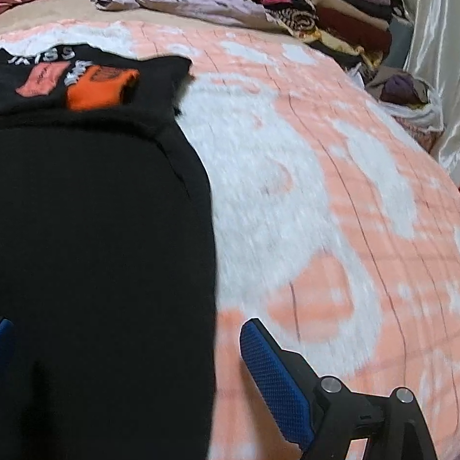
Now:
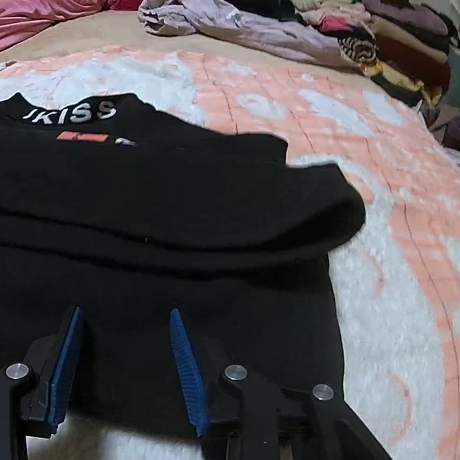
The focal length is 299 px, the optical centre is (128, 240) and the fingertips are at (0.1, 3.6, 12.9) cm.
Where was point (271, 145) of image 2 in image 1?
[180, 61]
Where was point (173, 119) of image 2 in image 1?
[114, 55]
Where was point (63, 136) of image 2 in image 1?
[38, 70]
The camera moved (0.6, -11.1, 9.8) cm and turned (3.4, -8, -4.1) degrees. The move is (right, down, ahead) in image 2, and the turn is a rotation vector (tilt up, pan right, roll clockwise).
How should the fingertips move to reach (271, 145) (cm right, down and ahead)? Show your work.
In image 1: (180, 61)
Lens distortion: too large to triangulate
Depth: about 20.1 cm
Right of the camera: about 10.9 cm
Down from the camera: about -7.3 cm
Offset = (right, down, depth) - fingertips = (10.9, -7.3, 20.1) - (0.1, 3.6, 12.9) = (10.8, -10.9, 7.2) cm
Is that point where the fingertips would close? no
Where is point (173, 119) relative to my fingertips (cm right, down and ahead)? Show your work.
In image 1: (114, 55)
Lens distortion: too large to triangulate
Depth: about 24.5 cm
Right of the camera: about 4.0 cm
Down from the camera: about -10.6 cm
Offset = (right, down, depth) - fingertips = (4.0, -10.6, 24.5) - (0.1, 3.6, 12.9) = (3.9, -14.2, 11.6) cm
Is that point where the fingertips would close? no
